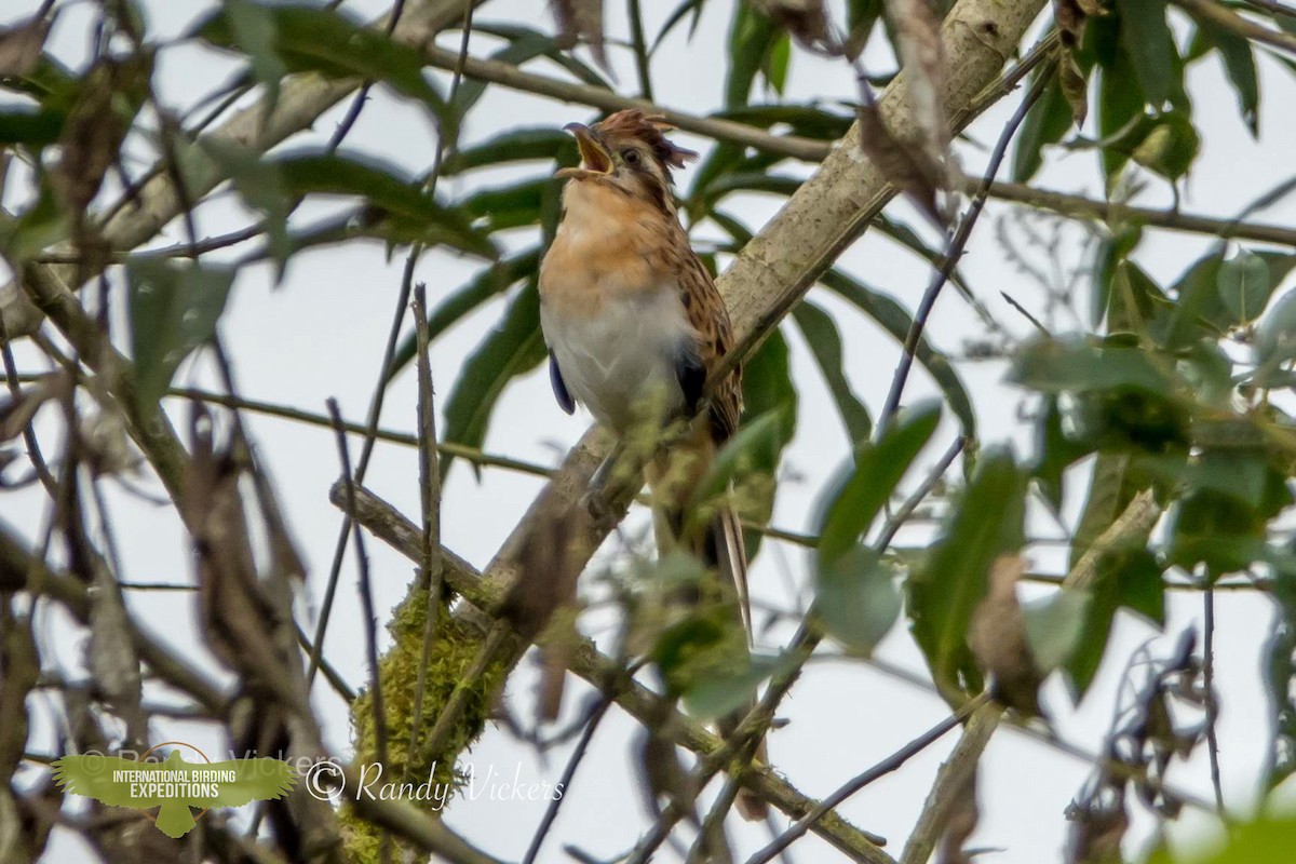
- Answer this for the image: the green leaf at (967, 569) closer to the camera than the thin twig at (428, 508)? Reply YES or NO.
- YES
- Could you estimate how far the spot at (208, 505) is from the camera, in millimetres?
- Around 729 millimetres
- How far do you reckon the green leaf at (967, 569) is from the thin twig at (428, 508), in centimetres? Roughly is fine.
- Around 36 centimetres
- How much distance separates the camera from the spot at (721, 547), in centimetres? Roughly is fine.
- Around 147 centimetres
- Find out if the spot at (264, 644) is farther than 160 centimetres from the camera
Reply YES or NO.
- NO
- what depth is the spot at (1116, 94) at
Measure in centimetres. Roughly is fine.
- Around 133 centimetres
